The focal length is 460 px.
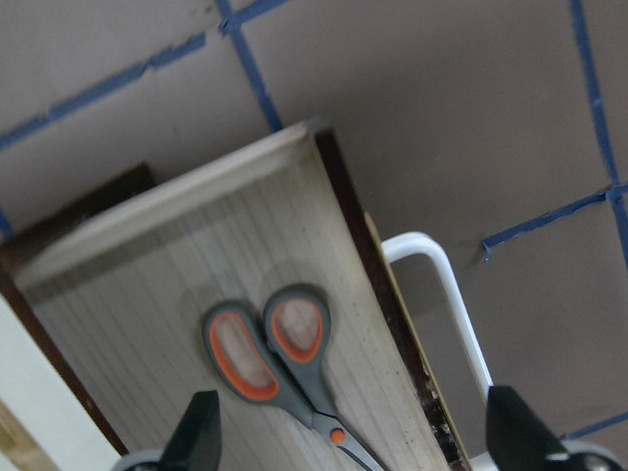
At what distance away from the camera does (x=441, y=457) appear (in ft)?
0.859

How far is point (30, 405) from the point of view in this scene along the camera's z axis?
164 mm

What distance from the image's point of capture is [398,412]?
0.307 metres

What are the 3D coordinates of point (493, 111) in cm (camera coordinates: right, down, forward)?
(14.3, -9.9, 36.7)

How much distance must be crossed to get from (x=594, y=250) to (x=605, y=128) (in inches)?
4.24

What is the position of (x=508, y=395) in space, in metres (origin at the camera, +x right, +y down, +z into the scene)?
(0.058, 0.048, 0.137)

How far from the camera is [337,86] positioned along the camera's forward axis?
35.9cm

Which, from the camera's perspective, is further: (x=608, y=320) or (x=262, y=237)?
(x=608, y=320)

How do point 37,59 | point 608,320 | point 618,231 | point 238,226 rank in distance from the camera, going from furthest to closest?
1. point 608,320
2. point 618,231
3. point 37,59
4. point 238,226

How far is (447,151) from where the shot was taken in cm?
37.7

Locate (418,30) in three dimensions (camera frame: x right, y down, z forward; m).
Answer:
(0.079, -0.154, 0.346)

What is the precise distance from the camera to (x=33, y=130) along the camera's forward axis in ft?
1.196

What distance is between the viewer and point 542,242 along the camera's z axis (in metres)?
0.405

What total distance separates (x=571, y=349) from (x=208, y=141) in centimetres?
38.6

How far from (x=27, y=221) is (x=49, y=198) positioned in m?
0.030

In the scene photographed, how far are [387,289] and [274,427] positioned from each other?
14.8 cm

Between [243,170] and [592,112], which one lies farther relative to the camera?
[592,112]

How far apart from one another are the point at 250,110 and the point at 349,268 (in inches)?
6.48

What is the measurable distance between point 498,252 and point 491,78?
0.148 meters

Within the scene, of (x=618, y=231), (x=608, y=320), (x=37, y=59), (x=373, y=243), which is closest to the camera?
(x=373, y=243)

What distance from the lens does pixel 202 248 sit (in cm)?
26.5

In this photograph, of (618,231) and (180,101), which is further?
(618,231)

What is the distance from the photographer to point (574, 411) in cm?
46.4
